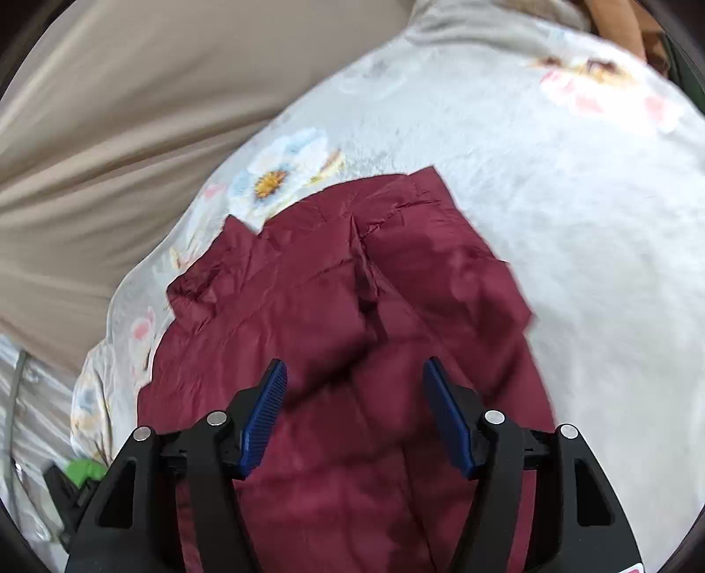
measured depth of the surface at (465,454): 6.1 centimetres
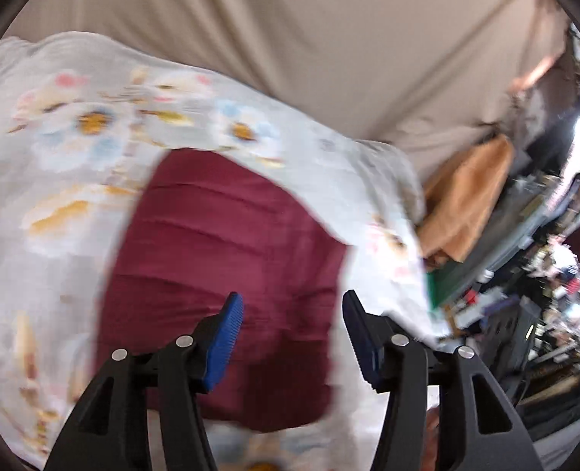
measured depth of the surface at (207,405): 19.0 centimetres
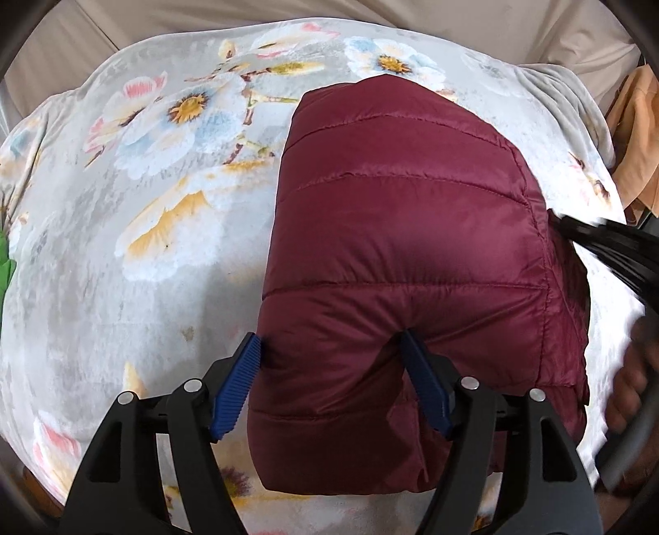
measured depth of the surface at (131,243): 20.9 centimetres
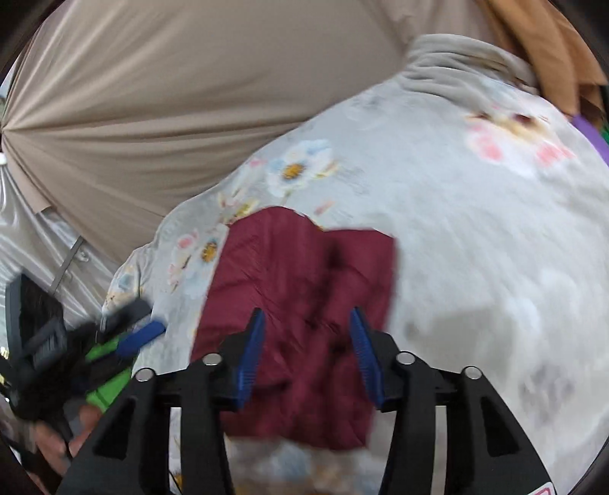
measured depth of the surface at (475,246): 22.2 centimetres
